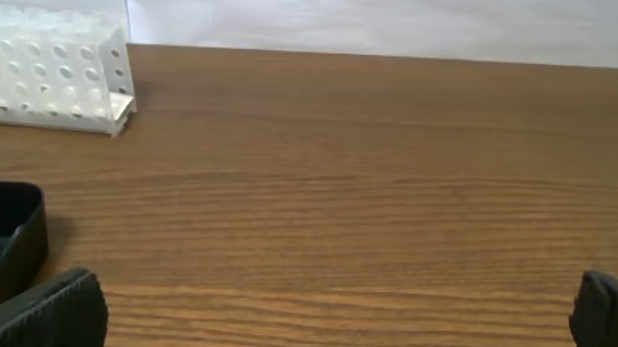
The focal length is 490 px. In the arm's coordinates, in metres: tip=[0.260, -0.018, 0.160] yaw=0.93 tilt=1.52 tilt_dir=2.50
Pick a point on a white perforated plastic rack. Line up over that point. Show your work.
White perforated plastic rack: at (5, 64)
Going straight down, the gripper lands: below the picture
Offset right in the picture ≈ -0.292 m
Offset up in the picture ≈ 0.326 m
Picture right, in the arm's axes = (cos(yaw), sin(yaw)) = (cos(0.93), sin(0.93)) = (0.598, 0.802)
Picture up, in the arm's axes = (-sin(yaw), cos(yaw)) = (-0.802, 0.598)
Move = offset right * picture right + offset up * picture up = -0.292 * (0.598, 0.802) + 0.326 * (-0.802, 0.598) = (-0.436, -0.039) m
New position = tip + move = (0.260, -0.018) + (-0.436, -0.039) = (-0.176, -0.057) m
Distance to move = sqrt((-0.436)^2 + (-0.039)^2) = 0.438 m
Lined up before moving (within 0.02 m)? 0.438 >= 0.02, so no
